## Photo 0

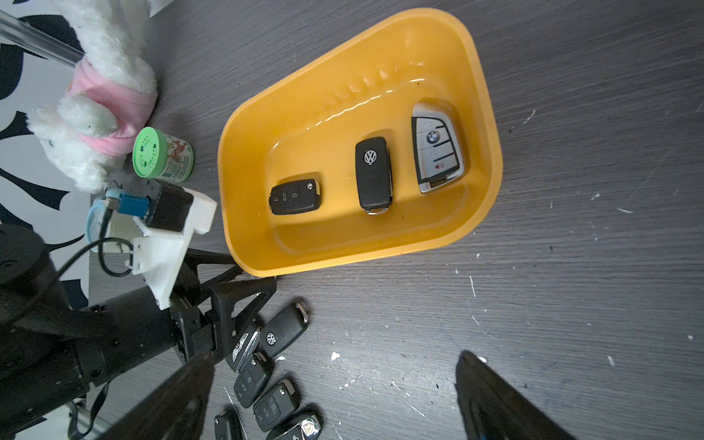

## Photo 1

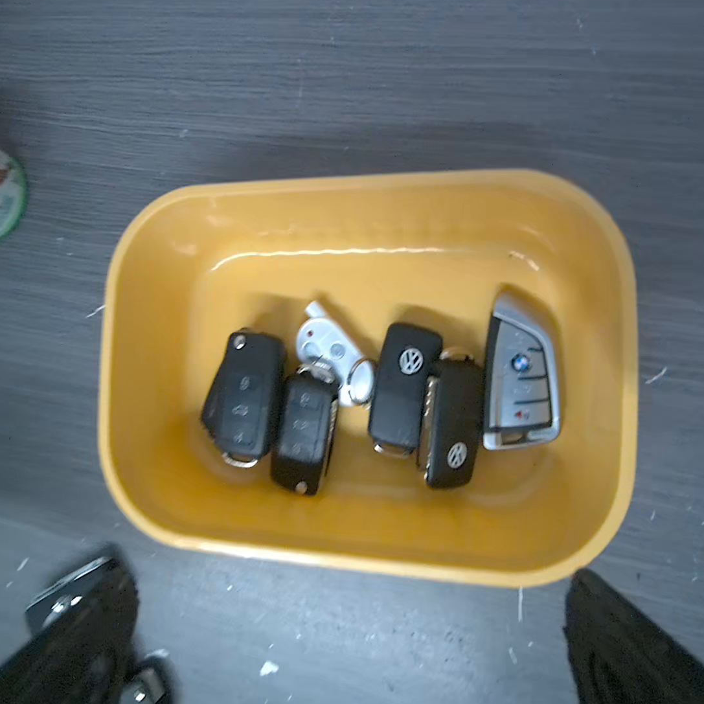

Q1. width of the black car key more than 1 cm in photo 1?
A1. yes

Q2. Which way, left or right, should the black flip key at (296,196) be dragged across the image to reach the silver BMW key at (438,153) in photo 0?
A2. right

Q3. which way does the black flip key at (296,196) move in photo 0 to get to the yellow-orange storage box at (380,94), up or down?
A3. up

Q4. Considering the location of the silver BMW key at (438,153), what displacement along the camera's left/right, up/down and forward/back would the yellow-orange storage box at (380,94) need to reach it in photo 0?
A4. right by 4.4 cm / down by 6.4 cm / back by 3.6 cm

